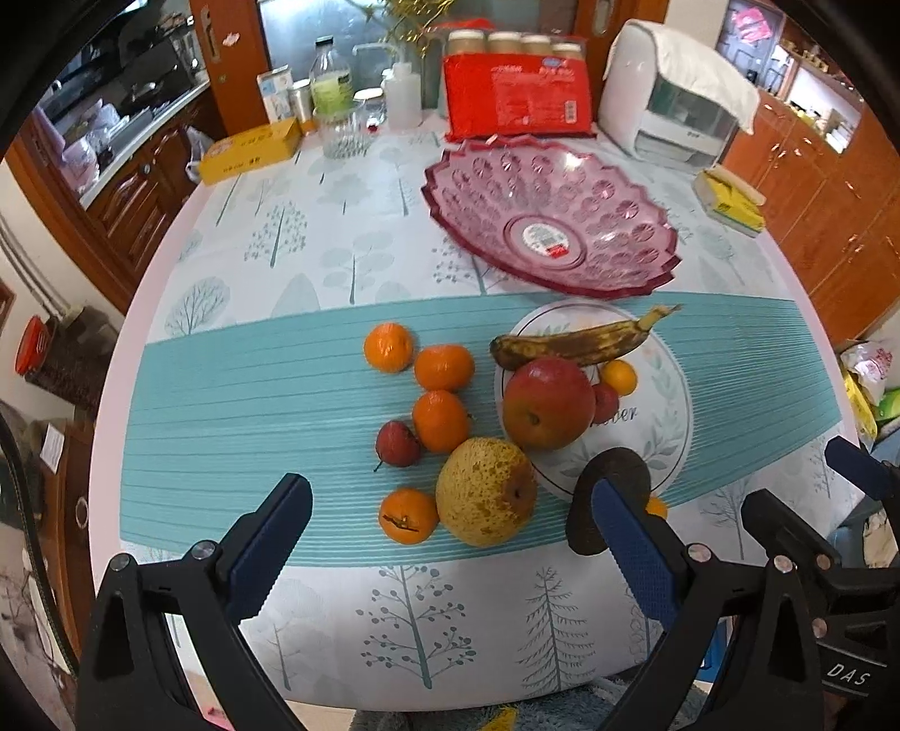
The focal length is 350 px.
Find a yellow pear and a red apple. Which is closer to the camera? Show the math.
Yellow pear: at (487, 492), depth ≈ 19.4 cm
Red apple: at (549, 402), depth ≈ 22.1 cm
Comparison: 19.4 < 22.1
Closer: yellow pear
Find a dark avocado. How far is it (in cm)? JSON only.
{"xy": [621, 465], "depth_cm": 21.5}
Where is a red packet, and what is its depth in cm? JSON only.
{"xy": [518, 96], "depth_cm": 40.2}
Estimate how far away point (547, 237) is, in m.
0.362
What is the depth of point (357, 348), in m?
0.300
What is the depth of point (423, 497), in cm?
22.3
